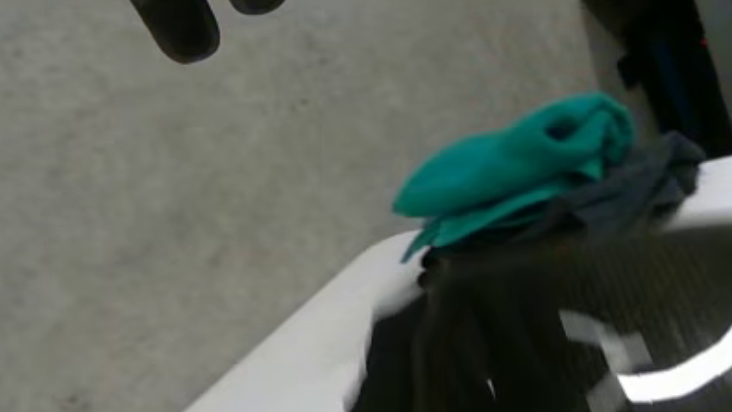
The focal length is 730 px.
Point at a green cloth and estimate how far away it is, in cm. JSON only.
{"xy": [479, 183], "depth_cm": 61.6}
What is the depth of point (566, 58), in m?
1.584
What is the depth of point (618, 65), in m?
1.821
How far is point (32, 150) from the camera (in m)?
0.649
